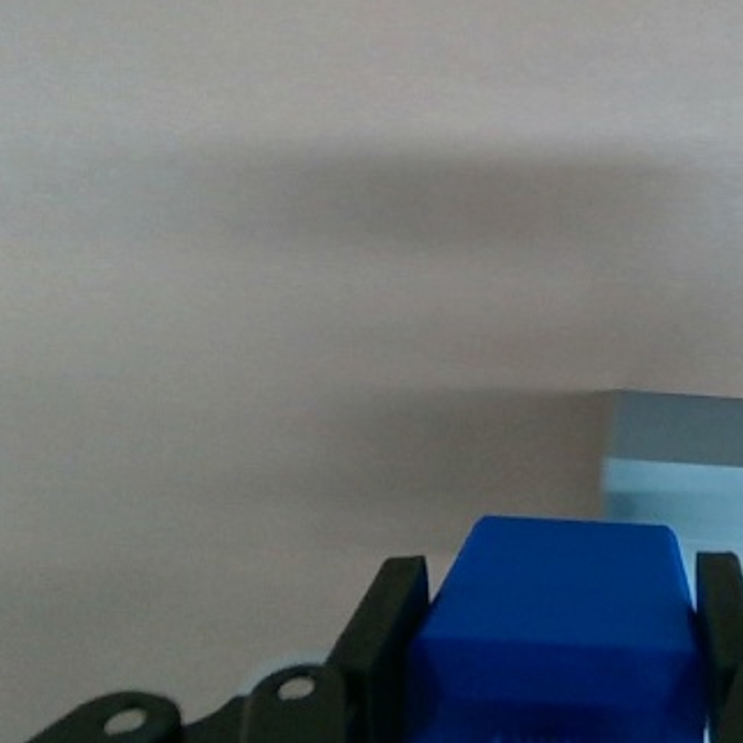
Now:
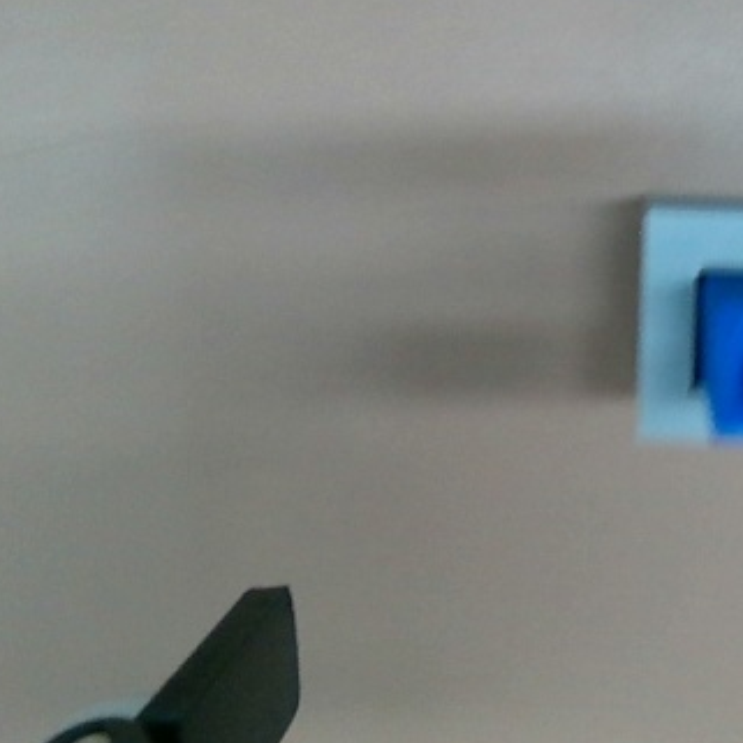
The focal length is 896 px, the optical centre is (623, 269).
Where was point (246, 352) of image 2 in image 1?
[28, 593]
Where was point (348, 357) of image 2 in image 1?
[171, 611]
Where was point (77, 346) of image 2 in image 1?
out of view
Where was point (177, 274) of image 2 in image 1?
out of view
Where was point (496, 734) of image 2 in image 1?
out of view
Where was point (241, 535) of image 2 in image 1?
out of view
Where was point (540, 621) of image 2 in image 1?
out of view
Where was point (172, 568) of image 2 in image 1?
out of view
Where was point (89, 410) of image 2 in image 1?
out of view
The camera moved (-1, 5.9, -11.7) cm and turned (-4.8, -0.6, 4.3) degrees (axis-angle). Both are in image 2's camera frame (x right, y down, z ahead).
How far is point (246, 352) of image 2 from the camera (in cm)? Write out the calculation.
Match in image 1: (28, 593)
Lens distortion: too large to triangulate
Depth by eye ≈ 42.9 cm
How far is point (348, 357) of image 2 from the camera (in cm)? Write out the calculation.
Match in image 1: (171, 611)
Lens distortion: small
Without the rotation = (171, 611) rotated by (4.8, 0.6, -4.3) degrees = (219, 557)
Parallax in y = 557 − 357 = 200 px
Pixels from centre = 557 − 269 = 288 px
Depth = (focal length × move down − pixels from centre × move ahead) / parallax = (896 × 5.9 − 288 × (-11.7)) / 200 = (5286.4 − (-3369.6)) / 200 = 8656 / 200 = 43.3 cm
